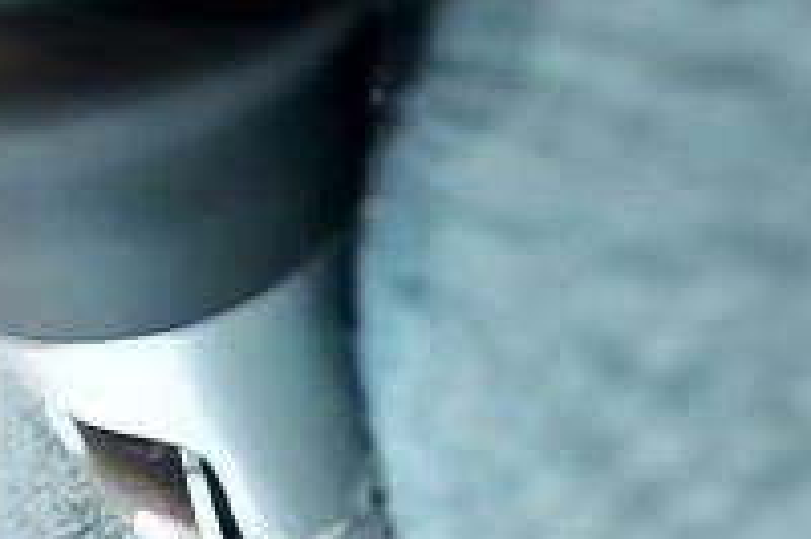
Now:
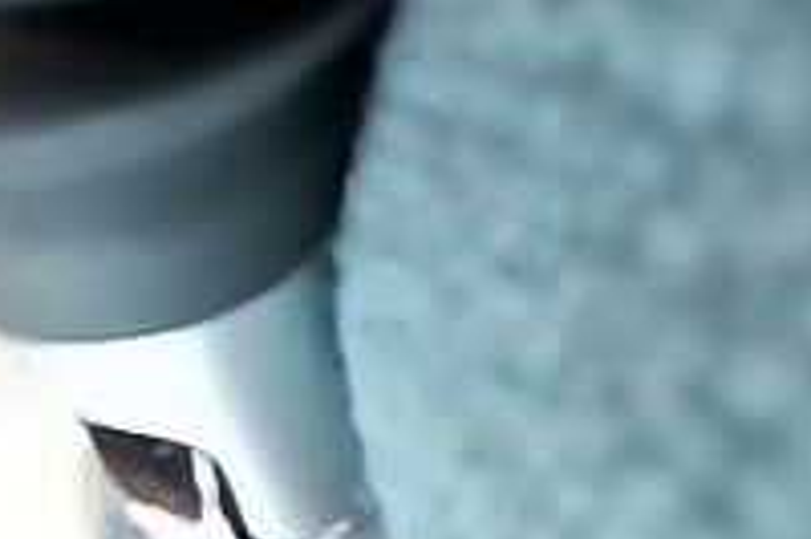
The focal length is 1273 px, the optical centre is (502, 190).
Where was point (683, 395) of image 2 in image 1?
moved
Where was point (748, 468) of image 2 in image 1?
moved
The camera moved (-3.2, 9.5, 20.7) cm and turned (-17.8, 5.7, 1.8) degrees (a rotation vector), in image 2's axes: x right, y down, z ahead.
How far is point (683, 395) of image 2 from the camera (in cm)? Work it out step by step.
Same point in image 1: it moved, so can't triangulate
Depth ≈ 5.3 cm
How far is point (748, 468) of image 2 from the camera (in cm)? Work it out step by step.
Same point in image 1: it moved, so can't triangulate
Depth ≈ 4.9 cm
